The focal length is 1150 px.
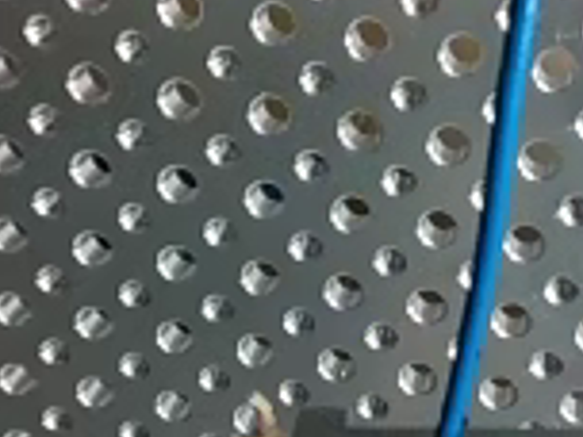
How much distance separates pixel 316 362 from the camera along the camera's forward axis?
28.1 centimetres

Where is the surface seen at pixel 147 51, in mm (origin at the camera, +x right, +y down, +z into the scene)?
(-30, -36, 261)

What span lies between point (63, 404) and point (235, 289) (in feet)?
0.195

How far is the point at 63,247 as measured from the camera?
285 millimetres

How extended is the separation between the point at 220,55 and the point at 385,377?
85 millimetres

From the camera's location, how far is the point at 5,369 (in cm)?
30.3

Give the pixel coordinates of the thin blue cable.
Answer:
(500, 151)

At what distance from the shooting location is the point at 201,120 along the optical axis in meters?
0.263

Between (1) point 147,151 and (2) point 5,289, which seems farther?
(2) point 5,289

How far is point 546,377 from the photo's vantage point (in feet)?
0.880

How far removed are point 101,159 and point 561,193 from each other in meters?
0.106

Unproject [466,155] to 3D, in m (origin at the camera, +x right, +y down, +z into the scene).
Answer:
(0.038, -0.014, 0.253)

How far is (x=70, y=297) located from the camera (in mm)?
290

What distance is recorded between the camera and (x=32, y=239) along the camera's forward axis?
28.6 cm

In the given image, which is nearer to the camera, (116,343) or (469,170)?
(469,170)

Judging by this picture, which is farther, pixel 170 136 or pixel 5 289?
pixel 5 289

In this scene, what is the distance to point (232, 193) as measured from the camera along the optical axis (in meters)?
0.269

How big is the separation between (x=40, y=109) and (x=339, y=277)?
3.01 inches
